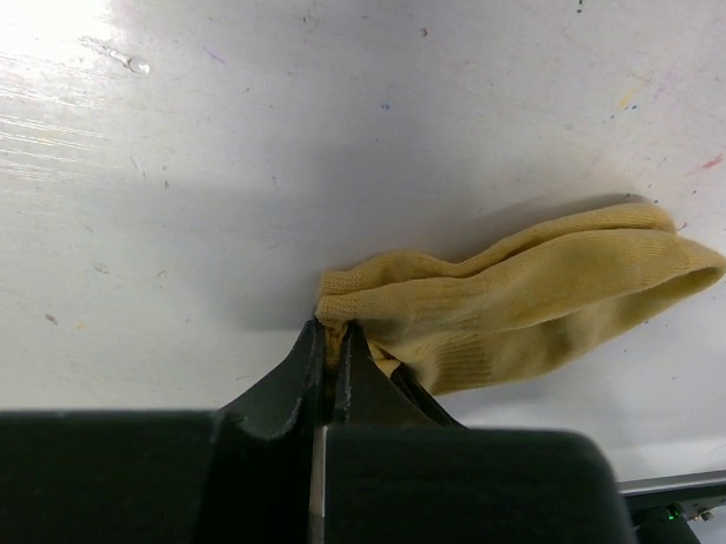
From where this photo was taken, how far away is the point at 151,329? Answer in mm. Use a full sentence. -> Looking through the camera, the point at 151,329 is about 138 mm away.
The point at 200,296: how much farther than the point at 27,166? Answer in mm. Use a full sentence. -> In this image, the point at 200,296 is behind the point at 27,166 by roughly 36 mm.
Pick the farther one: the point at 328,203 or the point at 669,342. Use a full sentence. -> Between the point at 669,342 and the point at 328,203, the one that lies farther from the camera is the point at 669,342.
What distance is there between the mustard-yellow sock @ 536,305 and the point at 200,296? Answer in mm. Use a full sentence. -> The Euclidean distance from the mustard-yellow sock @ 536,305 to the point at 200,296 measures 98 mm.
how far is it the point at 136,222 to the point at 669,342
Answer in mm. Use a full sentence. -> The point at 136,222 and the point at 669,342 are 232 mm apart.
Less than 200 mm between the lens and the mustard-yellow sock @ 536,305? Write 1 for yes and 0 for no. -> 1
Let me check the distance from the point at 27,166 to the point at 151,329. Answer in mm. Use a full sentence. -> The Euclidean distance from the point at 27,166 to the point at 151,329 measures 58 mm.
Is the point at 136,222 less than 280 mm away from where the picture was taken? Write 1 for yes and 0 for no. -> 1
